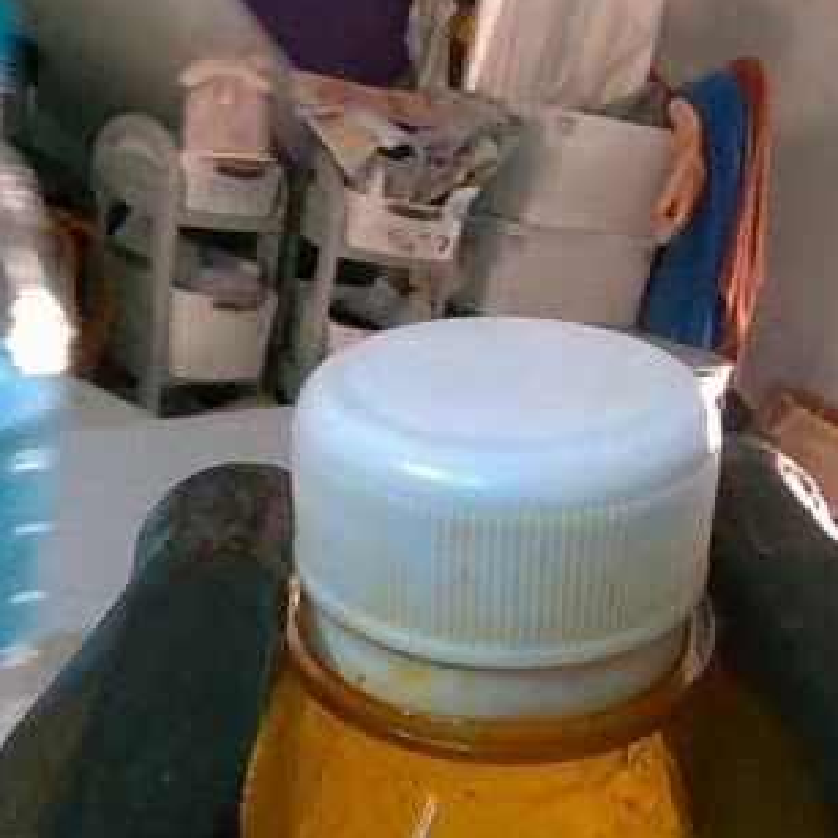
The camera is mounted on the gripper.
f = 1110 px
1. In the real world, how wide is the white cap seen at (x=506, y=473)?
0.024 metres
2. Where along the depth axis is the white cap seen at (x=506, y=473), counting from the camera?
0.059 metres
